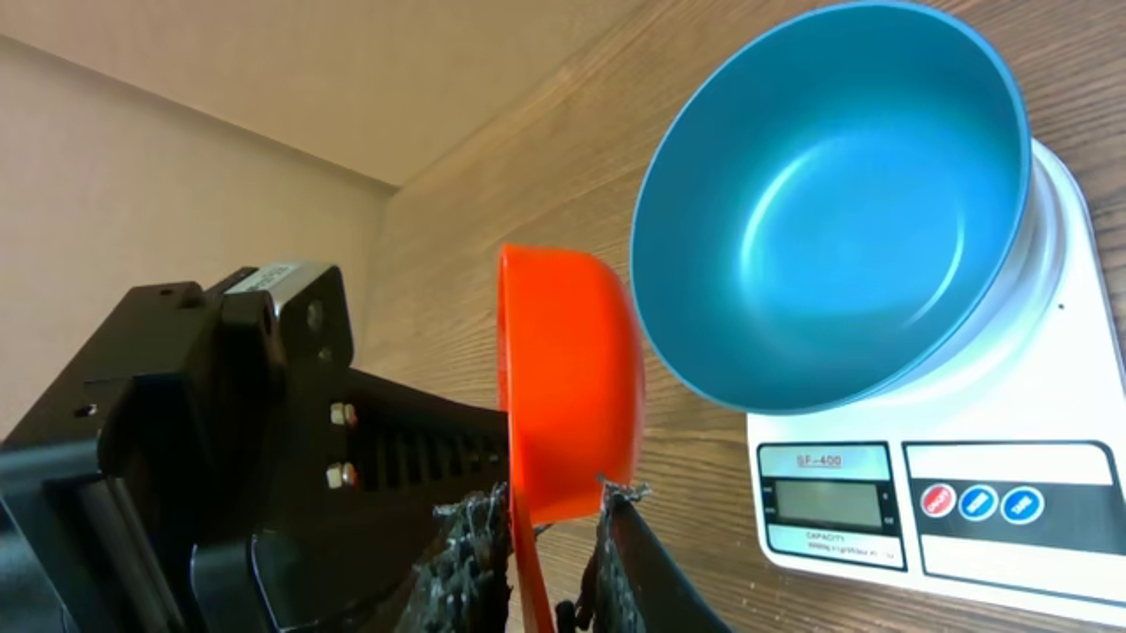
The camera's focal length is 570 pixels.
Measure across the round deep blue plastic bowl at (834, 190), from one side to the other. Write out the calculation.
Physical span ≈ 15.3 cm
Edge pixels: (705, 82), (954, 331)
Apparent span = √((954 − 705)² + (331 − 82)²) = 352 px
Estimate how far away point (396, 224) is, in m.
0.88
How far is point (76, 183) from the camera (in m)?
0.69
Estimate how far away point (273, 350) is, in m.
0.13
